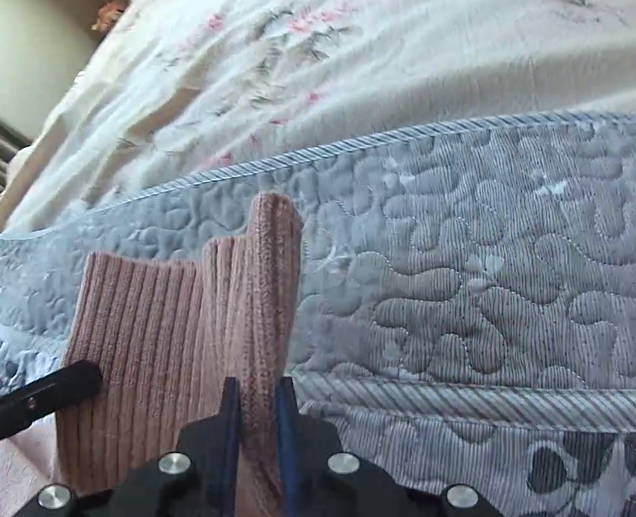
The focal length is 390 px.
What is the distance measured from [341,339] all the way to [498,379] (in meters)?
0.08

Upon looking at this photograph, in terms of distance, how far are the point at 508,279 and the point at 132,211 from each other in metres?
0.30

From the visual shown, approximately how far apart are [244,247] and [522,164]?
15.8cm

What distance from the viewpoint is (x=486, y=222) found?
0.617ft

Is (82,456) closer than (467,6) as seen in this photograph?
Yes

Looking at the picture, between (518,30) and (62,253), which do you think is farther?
(62,253)

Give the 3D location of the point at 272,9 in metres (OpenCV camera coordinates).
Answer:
(-0.047, -0.343, 0.450)

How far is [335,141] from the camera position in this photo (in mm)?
261

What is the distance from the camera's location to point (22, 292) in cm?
34.4

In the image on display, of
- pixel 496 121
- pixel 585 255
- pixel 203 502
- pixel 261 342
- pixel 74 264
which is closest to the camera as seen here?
pixel 203 502

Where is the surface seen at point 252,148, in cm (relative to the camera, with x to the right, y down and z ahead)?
(-4.9, -8.5, 28.9)

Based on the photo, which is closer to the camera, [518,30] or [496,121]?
[496,121]

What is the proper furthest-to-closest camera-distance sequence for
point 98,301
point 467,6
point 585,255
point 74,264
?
point 74,264, point 467,6, point 98,301, point 585,255

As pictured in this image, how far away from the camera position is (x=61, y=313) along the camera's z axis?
1.019 ft

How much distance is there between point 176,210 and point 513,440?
11.21 inches

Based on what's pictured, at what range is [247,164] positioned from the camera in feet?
0.95

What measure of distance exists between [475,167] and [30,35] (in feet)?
5.80

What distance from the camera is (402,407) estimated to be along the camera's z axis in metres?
0.16

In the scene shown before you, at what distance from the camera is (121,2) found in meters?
1.30

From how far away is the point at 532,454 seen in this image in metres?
0.12

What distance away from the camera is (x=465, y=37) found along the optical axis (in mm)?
265

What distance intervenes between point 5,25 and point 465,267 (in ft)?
5.86

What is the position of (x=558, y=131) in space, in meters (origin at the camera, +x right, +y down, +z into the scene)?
(0.142, -0.076, 0.186)
